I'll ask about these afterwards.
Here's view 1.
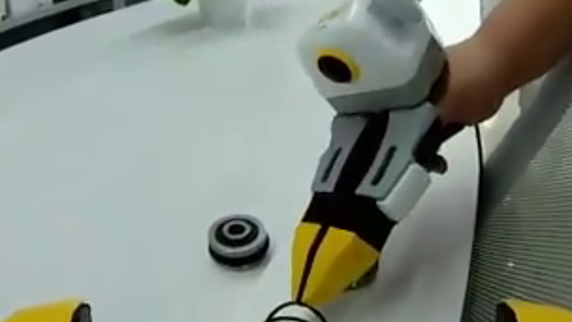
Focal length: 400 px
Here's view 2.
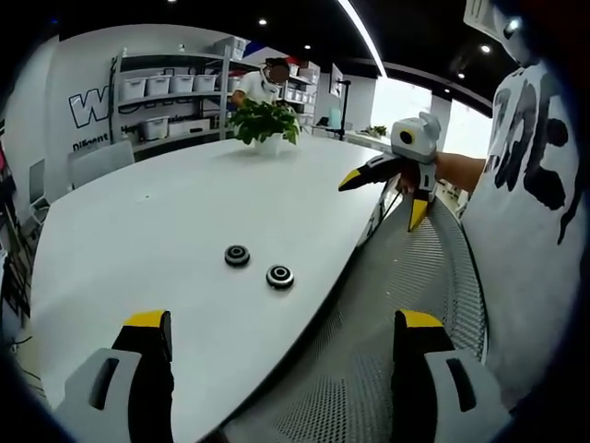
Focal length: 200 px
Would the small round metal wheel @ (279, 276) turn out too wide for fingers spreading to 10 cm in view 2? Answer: no
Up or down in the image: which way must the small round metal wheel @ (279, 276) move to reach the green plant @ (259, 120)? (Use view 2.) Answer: up
